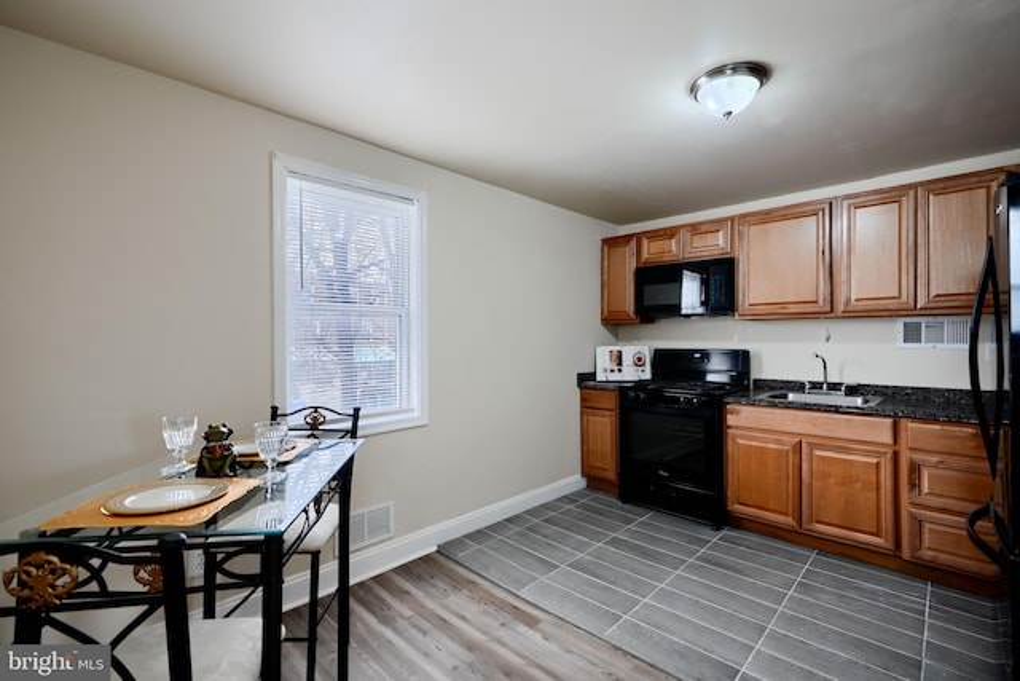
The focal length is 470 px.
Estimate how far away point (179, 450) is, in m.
1.579
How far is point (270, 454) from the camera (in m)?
1.548
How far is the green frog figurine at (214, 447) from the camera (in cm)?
150.6
